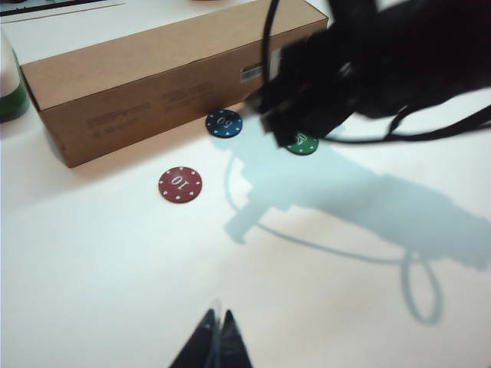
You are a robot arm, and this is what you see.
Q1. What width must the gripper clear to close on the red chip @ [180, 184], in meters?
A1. About 0.038 m.

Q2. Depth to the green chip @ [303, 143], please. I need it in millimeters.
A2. It's roughly 350 mm from the lens.

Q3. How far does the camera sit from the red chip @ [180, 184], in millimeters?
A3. The red chip @ [180, 184] sits about 310 mm away.

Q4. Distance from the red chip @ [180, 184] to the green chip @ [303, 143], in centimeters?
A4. I'd say 12.9 cm.

